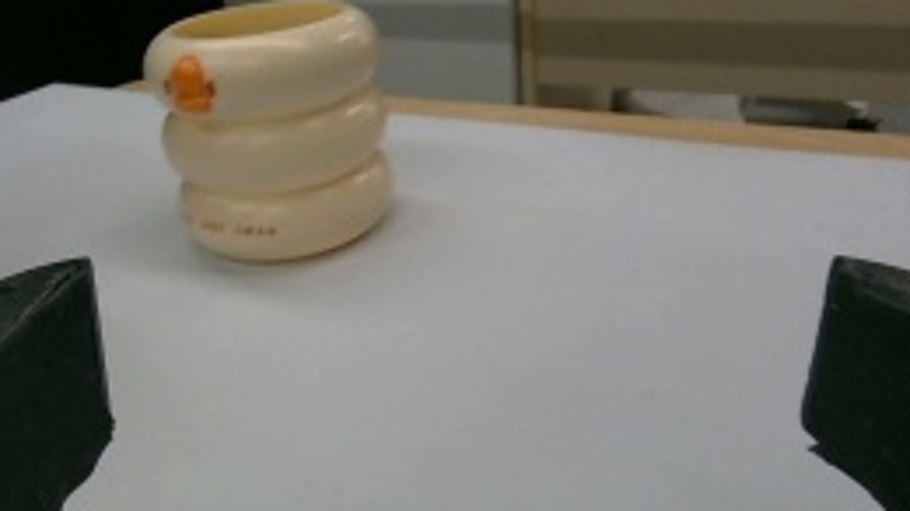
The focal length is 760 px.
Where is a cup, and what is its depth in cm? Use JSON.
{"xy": [271, 131], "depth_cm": 31.3}
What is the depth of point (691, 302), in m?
0.283
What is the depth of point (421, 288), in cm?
31.3
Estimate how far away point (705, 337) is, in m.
0.264
